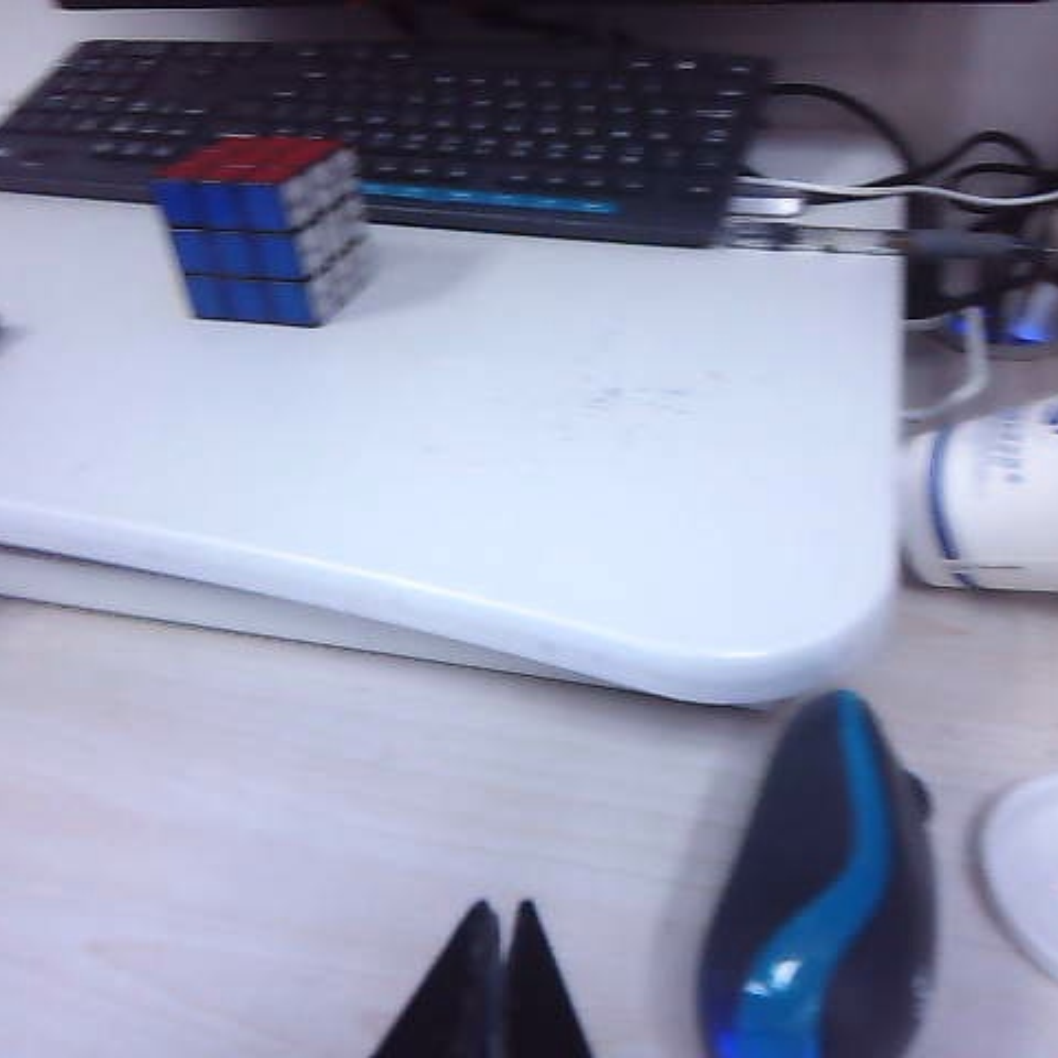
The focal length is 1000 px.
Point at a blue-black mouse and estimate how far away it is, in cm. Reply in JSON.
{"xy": [818, 948], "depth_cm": 18.5}
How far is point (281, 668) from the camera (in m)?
0.329
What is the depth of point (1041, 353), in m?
0.479
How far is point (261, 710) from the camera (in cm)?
31.4
